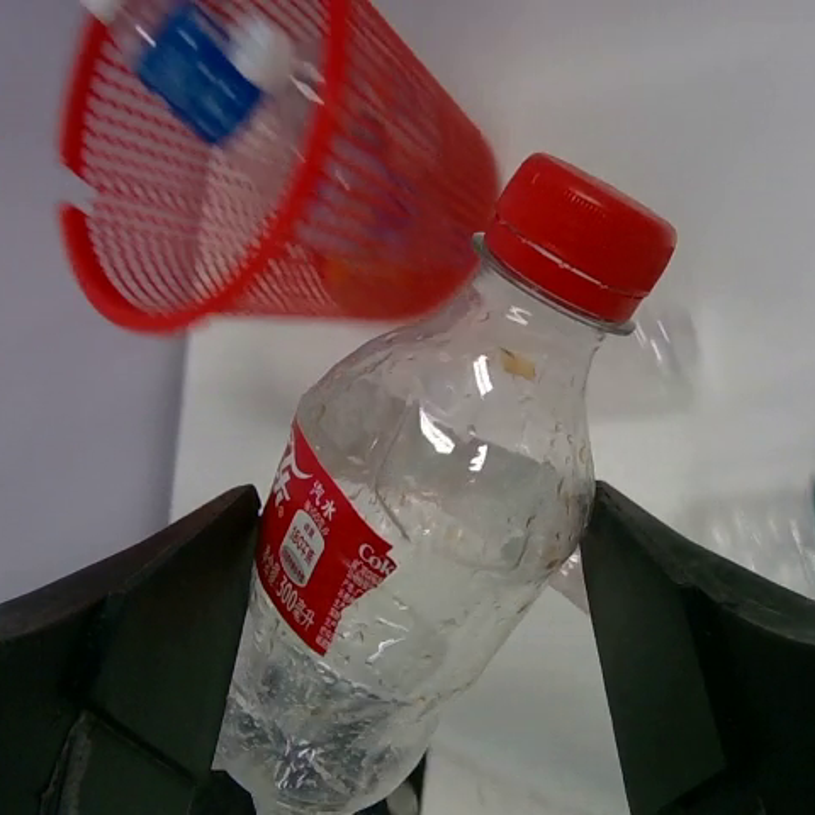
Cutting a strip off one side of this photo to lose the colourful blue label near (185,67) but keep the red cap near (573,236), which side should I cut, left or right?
left

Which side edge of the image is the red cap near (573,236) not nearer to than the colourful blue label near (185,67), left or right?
left

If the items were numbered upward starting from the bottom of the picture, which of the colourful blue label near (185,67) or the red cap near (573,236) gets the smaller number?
the red cap

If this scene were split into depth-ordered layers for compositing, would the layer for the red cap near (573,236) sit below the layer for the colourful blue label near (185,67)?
no

